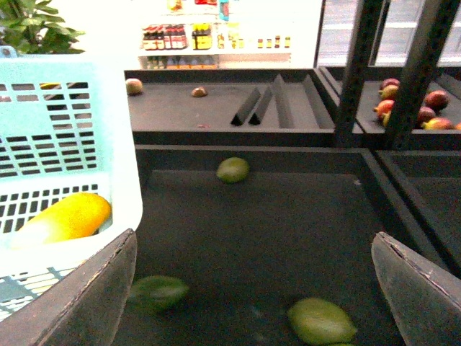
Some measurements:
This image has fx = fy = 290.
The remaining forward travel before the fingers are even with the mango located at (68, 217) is 19.1 cm.
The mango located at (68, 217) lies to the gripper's left.
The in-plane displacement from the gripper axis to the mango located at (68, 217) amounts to 20.0 cm left and 14.1 cm down.
